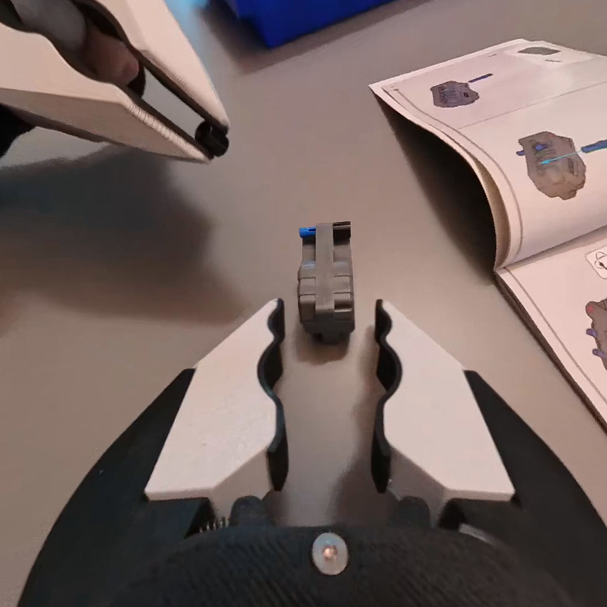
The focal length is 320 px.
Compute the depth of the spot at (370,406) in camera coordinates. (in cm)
14.7 cm.
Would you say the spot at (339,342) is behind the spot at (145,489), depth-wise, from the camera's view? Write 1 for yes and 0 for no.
1
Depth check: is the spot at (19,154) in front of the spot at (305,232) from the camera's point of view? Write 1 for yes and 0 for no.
0
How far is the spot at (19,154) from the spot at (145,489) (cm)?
31.1 cm.
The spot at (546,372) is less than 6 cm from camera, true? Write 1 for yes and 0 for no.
0
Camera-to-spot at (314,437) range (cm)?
14.5 cm.
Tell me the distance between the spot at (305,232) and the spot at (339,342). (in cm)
5.7 cm.
